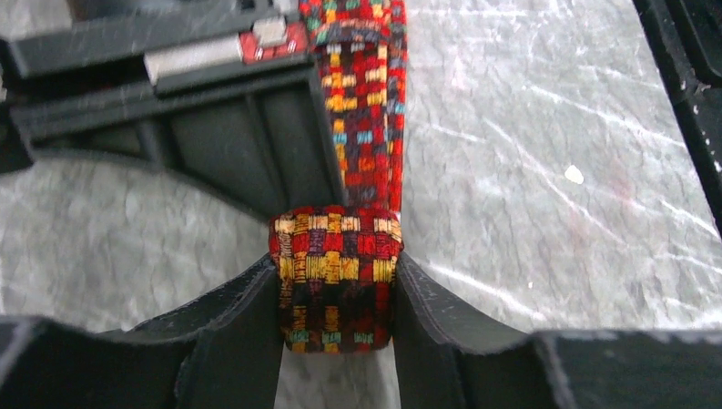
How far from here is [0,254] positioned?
168mm

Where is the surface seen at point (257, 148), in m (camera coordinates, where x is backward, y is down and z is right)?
(-0.146, -0.021, -0.039)

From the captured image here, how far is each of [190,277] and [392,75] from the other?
0.142 meters

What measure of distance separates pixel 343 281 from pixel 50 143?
0.361 ft

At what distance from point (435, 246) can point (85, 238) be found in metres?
0.160

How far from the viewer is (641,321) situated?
182 millimetres

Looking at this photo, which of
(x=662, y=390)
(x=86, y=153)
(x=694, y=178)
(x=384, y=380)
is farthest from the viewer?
(x=694, y=178)

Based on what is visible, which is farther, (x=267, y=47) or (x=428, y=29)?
(x=428, y=29)

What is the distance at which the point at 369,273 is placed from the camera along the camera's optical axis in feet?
0.399

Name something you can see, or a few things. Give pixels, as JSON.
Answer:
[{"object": "tie", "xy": [335, 301]}]

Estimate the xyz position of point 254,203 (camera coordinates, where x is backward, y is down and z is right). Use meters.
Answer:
(-0.153, 0.000, -0.042)

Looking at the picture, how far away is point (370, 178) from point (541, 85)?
12.5cm

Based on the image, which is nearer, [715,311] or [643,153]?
[715,311]

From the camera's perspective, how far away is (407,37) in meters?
0.238

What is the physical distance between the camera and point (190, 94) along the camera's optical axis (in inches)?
4.97

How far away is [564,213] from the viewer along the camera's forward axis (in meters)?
0.201

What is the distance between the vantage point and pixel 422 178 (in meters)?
0.201

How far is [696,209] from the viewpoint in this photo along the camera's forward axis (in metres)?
0.209
